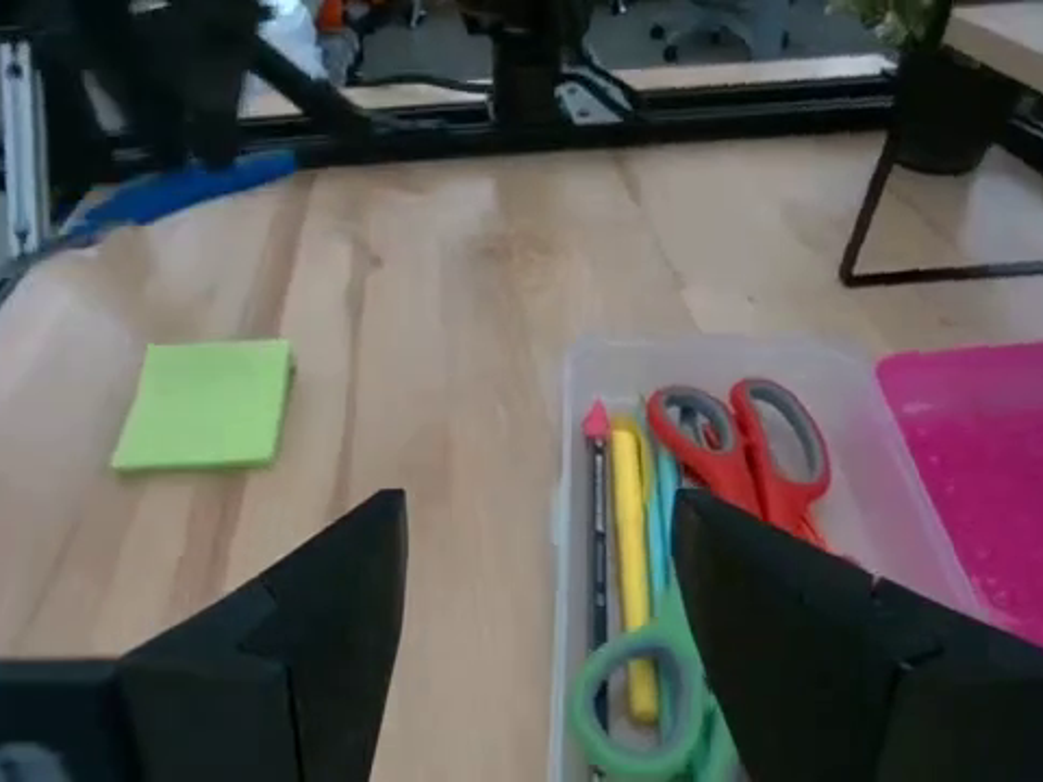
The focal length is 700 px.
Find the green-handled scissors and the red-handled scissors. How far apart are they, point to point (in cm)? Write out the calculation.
Green-handled scissors: pixel (696, 750), depth ≈ 21.0 cm
Red-handled scissors: pixel (715, 435), depth ≈ 30.7 cm
Gap in the image plane ≈ 9.7 cm
Depth gap = 30.7 - 21.0 = 9.7 cm
Straight-line distance = √(gap in the image plane² + depth gap²) = √(9.7² + 9.7²) = 13.7 cm
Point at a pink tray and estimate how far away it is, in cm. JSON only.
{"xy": [1028, 420], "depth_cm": 31.9}
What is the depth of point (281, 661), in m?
0.058
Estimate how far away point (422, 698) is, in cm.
24.4
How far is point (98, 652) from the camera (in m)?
0.261
